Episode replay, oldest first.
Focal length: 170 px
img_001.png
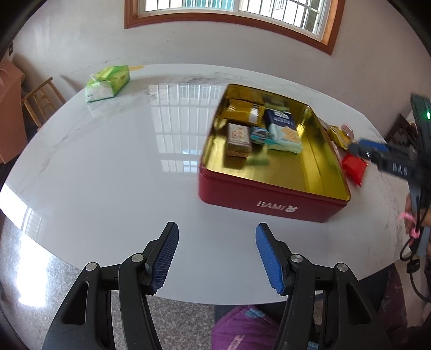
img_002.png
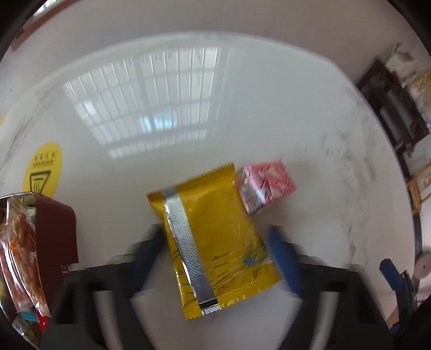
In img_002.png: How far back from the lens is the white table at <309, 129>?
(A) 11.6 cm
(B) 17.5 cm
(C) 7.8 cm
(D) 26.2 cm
B
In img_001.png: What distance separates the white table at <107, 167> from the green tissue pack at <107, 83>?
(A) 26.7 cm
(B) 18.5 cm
A
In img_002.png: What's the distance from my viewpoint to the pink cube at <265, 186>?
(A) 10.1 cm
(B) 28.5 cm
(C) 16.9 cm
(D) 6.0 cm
A
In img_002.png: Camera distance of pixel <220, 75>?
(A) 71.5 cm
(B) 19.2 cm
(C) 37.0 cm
B
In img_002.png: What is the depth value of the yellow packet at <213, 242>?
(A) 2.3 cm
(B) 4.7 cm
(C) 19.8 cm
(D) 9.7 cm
D
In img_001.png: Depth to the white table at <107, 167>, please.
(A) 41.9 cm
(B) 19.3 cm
B
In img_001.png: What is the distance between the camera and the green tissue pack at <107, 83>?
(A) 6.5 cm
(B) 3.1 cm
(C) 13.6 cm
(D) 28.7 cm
D
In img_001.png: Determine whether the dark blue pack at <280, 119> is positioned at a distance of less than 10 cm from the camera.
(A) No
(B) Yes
A
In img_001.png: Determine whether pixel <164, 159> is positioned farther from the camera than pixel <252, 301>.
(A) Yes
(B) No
A
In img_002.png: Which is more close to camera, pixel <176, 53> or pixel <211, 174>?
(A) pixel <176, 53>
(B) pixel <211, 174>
B
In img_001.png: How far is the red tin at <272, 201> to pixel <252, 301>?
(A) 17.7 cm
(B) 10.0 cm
B
